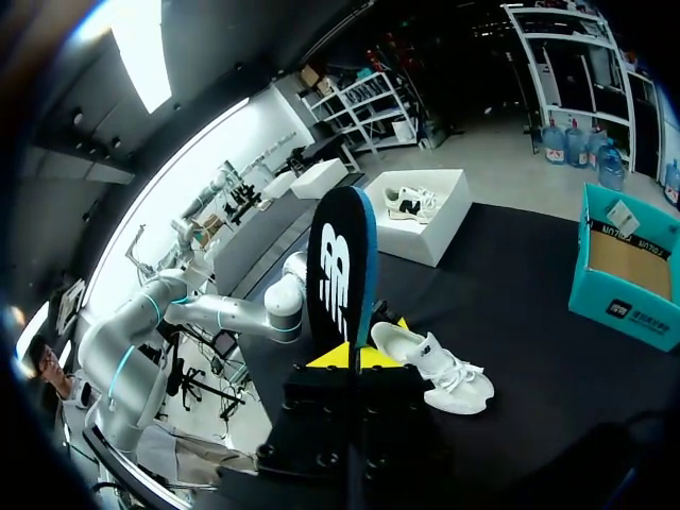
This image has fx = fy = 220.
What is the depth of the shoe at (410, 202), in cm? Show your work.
Real span: about 11.0 cm
Edges: (409, 218), (412, 188)
Span in the image = sqrt((412 - 409)^2 + (218 - 188)^2) = 30 px
Depth = focal length * real span / span in the image = 220 * 11.0 / 30 = 80.7 cm
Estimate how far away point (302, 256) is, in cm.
63.3
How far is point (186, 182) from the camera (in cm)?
318.3
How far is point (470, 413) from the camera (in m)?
0.299
